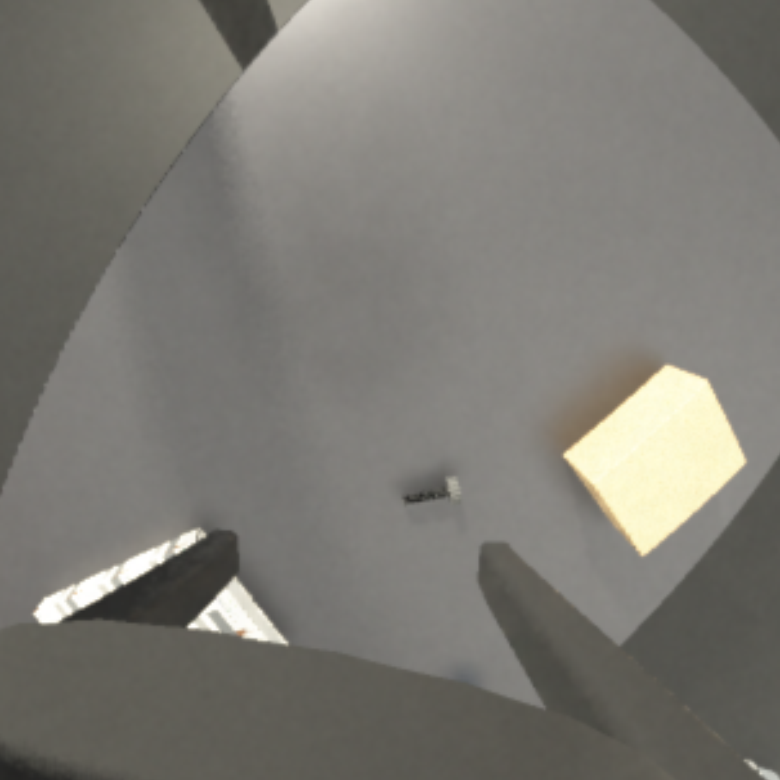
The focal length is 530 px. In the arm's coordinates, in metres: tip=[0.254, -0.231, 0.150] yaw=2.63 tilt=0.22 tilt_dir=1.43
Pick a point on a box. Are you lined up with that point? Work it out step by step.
Box: at (657, 456)
Going straight down, the gripper lands at: (356, 398)
Offset right in the picture ~ 0.188 m
Offset up in the picture ~ -0.022 m
Picture right, in the arm's axes = (cos(yaw), sin(yaw)) = (cos(2.63), sin(2.63)) = (-0.872, 0.490)
Picture up, in the arm's axes = (-sin(yaw), cos(yaw)) = (-0.490, -0.872)
Move = offset right * picture right + offset up * picture up = 0.188 * (-0.872, 0.490) + (-0.022) * (-0.490, -0.872) = (-0.153, 0.111) m
New position = tip + move = (0.254, -0.231) + (-0.153, 0.111) = (0.101, -0.120) m
Distance to move = sqrt((-0.153)**2 + 0.111**2) = 0.189 m
Lined up (within 0.02 m)? 0.189 >= 0.02, so no
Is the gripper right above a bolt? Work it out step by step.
Bolt: at (438, 492)
Going straight down, the gripper lands at: (356, 398)
Offset right in the picture ~ 0.054 m
Offset up in the picture ~ -0.060 m
Picture right, in the arm's axes = (cos(yaw), sin(yaw)) = (cos(2.63), sin(2.63)) = (-0.872, 0.490)
Picture up, in the arm's axes = (-sin(yaw), cos(yaw)) = (-0.490, -0.872)
Move = offset right * picture right + offset up * picture up = 0.054 * (-0.872, 0.490) + (-0.060) * (-0.490, -0.872) = (-0.018, 0.079) m
New position = tip + move = (0.254, -0.231) + (-0.018, 0.079) = (0.236, -0.152) m
Distance to move = sqrt((-0.018)**2 + 0.079**2) = 0.081 m
Lined up (within 0.02 m)? 0.081 >= 0.02, so no
